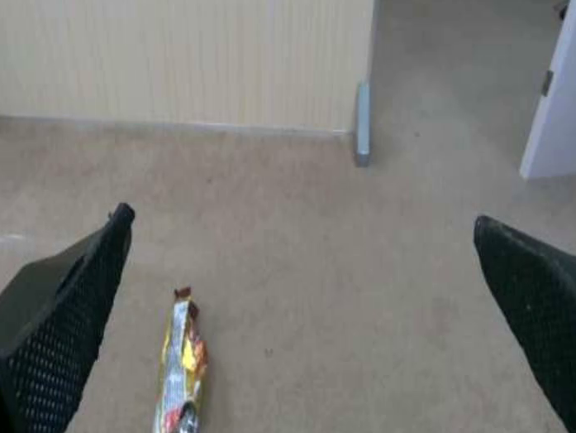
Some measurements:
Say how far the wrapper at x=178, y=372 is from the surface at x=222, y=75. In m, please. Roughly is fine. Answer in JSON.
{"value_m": 0.68}

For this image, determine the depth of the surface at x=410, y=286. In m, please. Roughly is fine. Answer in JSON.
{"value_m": 0.72}

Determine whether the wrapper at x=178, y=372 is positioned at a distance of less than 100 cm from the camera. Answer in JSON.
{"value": true}

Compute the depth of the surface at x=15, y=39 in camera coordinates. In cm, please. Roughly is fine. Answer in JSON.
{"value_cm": 103}

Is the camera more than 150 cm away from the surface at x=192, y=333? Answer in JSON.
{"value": false}

